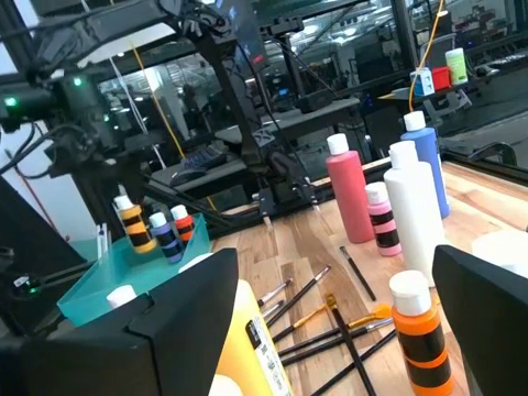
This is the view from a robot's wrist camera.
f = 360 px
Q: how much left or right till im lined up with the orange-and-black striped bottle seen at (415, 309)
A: 0.063 m to the right.
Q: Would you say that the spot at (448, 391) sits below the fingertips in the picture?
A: Yes.
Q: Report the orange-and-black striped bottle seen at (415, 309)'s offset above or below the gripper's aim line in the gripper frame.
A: 0.103 m down.
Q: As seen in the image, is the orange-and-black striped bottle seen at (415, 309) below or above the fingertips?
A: Below.
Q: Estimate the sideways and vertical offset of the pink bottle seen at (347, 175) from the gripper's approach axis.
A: 0.043 m to the right; 0.094 m down.
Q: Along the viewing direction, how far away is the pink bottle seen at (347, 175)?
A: 0.517 m.
